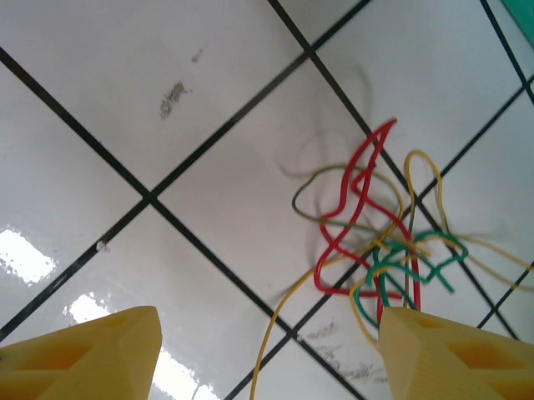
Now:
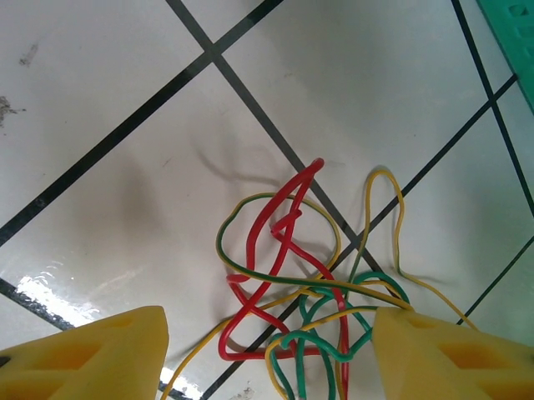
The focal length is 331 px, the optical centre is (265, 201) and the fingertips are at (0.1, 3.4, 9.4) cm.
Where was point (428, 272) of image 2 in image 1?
[475, 230]
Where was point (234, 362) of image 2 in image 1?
[324, 295]
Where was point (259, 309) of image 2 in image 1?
[344, 251]
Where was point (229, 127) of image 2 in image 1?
[320, 104]
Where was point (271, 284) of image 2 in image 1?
[352, 233]
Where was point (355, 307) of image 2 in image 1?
[420, 254]
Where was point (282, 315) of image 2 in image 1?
[363, 257]
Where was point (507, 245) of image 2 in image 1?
out of view
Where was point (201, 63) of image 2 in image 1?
[301, 58]
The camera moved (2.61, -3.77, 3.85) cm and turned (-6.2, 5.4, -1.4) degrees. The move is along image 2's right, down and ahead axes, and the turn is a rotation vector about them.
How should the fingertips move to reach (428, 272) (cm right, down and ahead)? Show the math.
Same point in image 1: (475, 230)
Lens distortion: small
With the camera's turn undone = (475, 230) rotated by (6.2, -5.4, 1.4) degrees = (433, 198)
Parallax in y = 198 - 272 = -74 px
Pixels from centre = 198 - 201 = -3 px
Depth = (focal length · move down - pixels from centre · move ahead) / parallax = (331 · (-3.77) - (-3) · 3.85) / (-74) = (-1247.87 - (-11.55)) / (-74) = -1236.32 / (-74) = 16.7 cm
Right of the camera = (x - centre x) · depth / focal length = (428 - 265) · 16.7 / 331 = 8.2 cm
Down from the camera = (y - centre y) · depth / focal length = (272 - 201) · 16.7 / 331 = 3.6 cm
Offset = (right, down, depth) - fingertips = (8.2, 3.6, 16.7) - (0.1, 3.4, 9.4) = (8.1, 0.2, 7.3) cm
Would the fingertips close on that exact spot? no
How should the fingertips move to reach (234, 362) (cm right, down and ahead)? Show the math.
Same point in image 1: (324, 295)
Lens distortion: small
With the camera's turn undone = (324, 295) rotated by (6.2, -5.4, 1.4) degrees = (289, 257)
Parallax in y = 257 - 362 = -105 px
Pixels from centre = 257 - 201 = 56 px
Depth = (focal length · move down - pixels from centre · move ahead) / parallax = (331 · (-3.77) - 56 · 3.85) / (-105) = (-1247.87 - 215.6) / (-105) = -1463.47 / (-105) = 13.9 cm
Right of the camera = (x - centre x) · depth / focal length = (234 - 265) · 13.9 / 331 = -1.3 cm
Down from the camera = (y - centre y) · depth / focal length = (362 - 201) · 13.9 / 331 = 6.8 cm
Offset = (right, down, depth) - fingertips = (-1.3, 6.8, 13.9) - (0.1, 3.4, 9.4) = (-1.4, 3.4, 4.5) cm
Would the fingertips close on that exact spot? no
